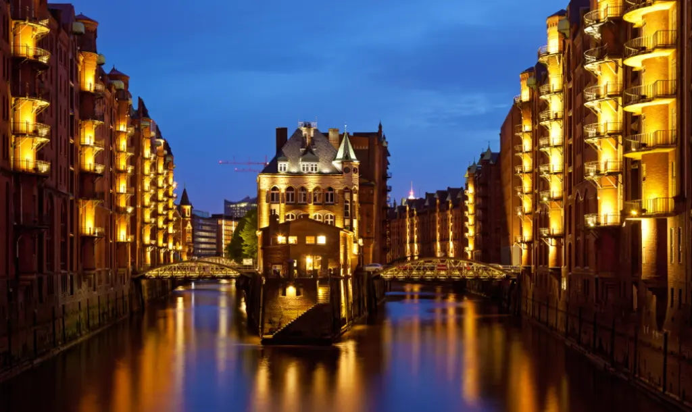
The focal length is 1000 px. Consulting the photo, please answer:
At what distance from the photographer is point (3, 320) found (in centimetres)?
5053

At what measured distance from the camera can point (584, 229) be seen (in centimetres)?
6172

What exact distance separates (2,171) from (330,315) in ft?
91.4

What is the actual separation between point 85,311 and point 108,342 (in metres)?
4.30

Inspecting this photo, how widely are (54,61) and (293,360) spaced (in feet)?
82.6

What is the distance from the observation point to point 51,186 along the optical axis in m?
65.0

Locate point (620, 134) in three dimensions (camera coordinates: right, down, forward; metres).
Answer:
(15.31, -4.01, 55.91)

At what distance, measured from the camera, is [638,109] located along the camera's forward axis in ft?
155

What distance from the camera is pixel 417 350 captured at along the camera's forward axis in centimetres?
6981

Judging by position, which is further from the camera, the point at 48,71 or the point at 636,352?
the point at 48,71

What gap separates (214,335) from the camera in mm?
79375

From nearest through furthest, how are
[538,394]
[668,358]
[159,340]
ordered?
[668,358] < [538,394] < [159,340]

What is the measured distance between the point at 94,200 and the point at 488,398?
39732mm

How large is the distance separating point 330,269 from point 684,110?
3795 centimetres

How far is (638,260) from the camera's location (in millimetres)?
52906

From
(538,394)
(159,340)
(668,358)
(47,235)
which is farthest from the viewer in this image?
(159,340)

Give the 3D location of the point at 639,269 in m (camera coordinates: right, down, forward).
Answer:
(15.26, 3.28, 52.12)

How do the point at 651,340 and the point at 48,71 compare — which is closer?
the point at 651,340

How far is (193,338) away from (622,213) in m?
37.3

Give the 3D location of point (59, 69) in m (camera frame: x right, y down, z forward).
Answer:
(-19.57, -9.31, 68.56)

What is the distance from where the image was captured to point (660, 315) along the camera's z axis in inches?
1820

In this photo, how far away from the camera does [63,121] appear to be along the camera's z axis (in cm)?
7075
